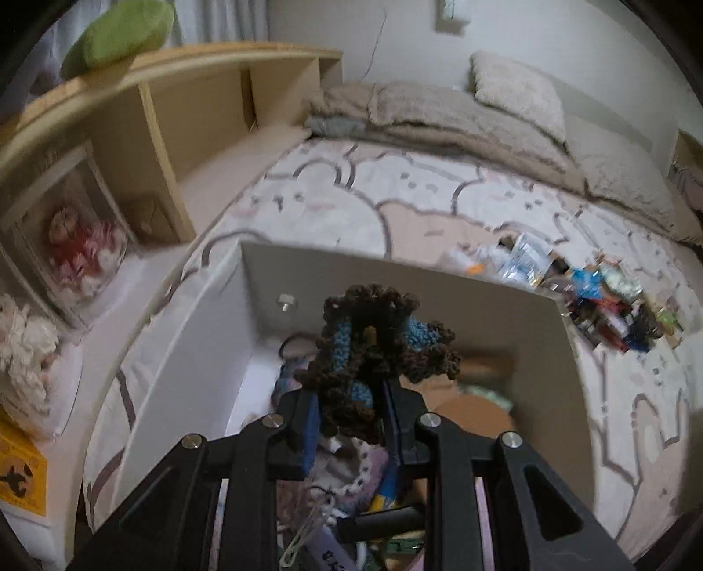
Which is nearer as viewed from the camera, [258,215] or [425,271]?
[425,271]

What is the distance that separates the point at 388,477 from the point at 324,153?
652 millimetres

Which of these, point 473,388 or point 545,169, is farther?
point 545,169

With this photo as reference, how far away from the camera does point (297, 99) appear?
2.287 ft

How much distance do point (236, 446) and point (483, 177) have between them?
2.440 feet

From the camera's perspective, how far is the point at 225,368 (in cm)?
19.2

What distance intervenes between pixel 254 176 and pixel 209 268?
26.1cm

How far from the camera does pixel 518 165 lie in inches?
24.45

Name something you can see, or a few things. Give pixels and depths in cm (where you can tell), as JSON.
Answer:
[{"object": "white box", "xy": [184, 374], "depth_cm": 13.8}, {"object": "bunny blanket", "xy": [439, 206], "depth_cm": 47.6}, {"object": "clear case", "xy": [74, 250]}, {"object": "wooden shelf", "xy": [167, 145]}]

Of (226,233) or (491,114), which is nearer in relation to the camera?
(226,233)

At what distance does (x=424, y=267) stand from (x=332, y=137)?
0.686 metres

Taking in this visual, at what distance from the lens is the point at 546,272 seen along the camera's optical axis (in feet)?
1.052

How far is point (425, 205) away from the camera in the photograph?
0.474 metres

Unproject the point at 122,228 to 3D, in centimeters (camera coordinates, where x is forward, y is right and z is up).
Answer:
(27.3, -32.1, 10.3)

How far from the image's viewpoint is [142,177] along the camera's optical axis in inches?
9.71

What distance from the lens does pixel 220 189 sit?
0.443 metres

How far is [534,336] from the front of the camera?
194 millimetres

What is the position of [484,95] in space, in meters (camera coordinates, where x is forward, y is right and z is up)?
(0.613, 0.450, 0.683)
